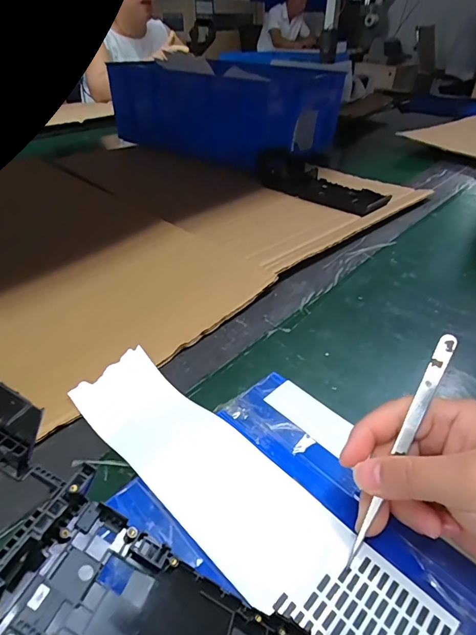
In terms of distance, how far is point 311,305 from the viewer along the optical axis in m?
0.399

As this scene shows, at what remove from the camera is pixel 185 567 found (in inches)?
6.06

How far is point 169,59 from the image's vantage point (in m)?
0.759

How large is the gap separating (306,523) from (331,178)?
25.23 inches

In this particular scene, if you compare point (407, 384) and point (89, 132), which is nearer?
point (407, 384)

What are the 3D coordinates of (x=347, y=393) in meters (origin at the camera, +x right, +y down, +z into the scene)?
(0.087, 0.060, 0.311)

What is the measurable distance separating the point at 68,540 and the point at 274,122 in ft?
2.240

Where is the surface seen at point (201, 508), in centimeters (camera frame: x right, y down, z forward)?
(-2.1, 10.9, 22.4)

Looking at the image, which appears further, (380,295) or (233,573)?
(380,295)

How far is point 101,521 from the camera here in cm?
15.3

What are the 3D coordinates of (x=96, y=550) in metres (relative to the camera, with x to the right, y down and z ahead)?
(-0.052, 0.086, 0.144)

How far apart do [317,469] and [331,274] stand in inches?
9.93

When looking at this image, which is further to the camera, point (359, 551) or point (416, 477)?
point (359, 551)

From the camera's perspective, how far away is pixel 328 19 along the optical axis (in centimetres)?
163.5

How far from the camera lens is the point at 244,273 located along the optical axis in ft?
1.366

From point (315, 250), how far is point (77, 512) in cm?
37.7

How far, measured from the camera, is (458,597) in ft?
0.644

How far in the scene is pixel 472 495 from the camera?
0.173m

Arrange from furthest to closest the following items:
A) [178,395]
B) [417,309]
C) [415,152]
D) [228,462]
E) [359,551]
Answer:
[415,152] > [417,309] > [178,395] > [228,462] > [359,551]

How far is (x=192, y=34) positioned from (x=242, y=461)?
1.407 meters

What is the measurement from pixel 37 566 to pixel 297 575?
12.7 centimetres

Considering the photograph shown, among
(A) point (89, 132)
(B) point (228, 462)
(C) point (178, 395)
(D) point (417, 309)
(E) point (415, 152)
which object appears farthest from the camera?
(A) point (89, 132)

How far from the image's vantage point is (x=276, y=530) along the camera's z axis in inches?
8.55
